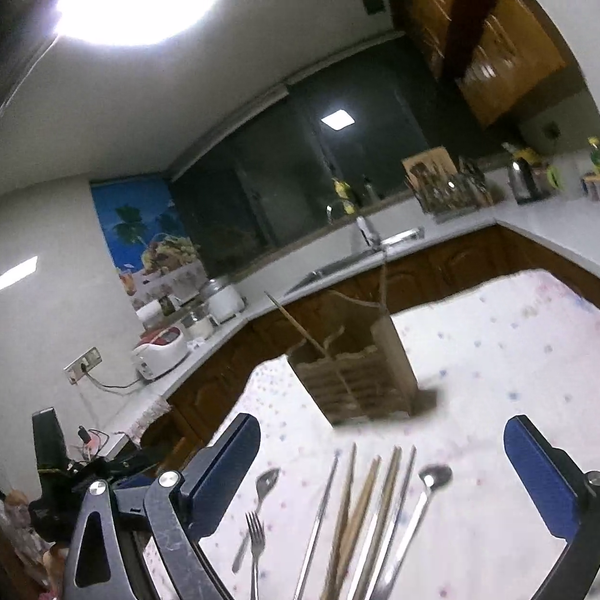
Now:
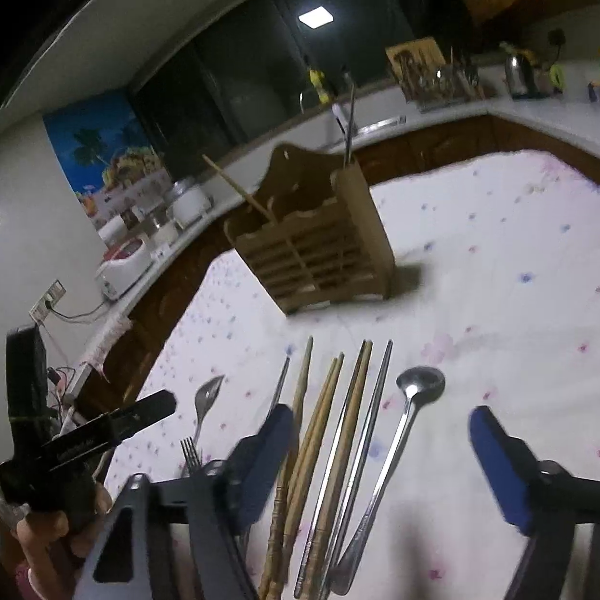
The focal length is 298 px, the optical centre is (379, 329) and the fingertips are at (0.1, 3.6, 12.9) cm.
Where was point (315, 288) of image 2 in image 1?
[357, 407]
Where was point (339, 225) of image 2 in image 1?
[377, 364]
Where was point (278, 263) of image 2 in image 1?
[329, 387]
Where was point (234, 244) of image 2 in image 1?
[292, 368]
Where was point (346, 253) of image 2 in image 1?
[382, 383]
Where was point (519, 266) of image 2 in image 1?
[511, 386]
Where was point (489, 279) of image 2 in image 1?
[488, 398]
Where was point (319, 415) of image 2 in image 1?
[363, 499]
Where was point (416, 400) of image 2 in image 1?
[432, 486]
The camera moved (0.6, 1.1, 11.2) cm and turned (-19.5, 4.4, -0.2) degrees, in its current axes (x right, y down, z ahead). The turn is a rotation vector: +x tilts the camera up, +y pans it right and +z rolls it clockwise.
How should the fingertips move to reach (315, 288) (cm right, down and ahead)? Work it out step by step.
Same point in image 1: (357, 407)
Lens distortion: too large to triangulate
Depth ≈ 32.7 cm
Right of the camera ≈ -7.2 cm
Down from the camera ≈ -4.6 cm
Offset = (right, down, depth) − fingertips = (-7.2, -4.6, 32.7) − (0.1, 3.6, 12.9) = (-7.3, -8.2, 19.8) cm
Between the fingers? no
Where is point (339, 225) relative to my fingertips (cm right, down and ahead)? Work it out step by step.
Same point in image 1: (377, 364)
Lens distortion: too large to triangulate
Depth ≈ 26.0 cm
Right of the camera ≈ -3.7 cm
Down from the camera ≈ -9.6 cm
Offset = (right, down, depth) − fingertips = (-3.7, -9.6, 26.0) − (0.1, 3.6, 12.9) = (-3.8, -13.2, 13.1) cm
Between the fingers? no
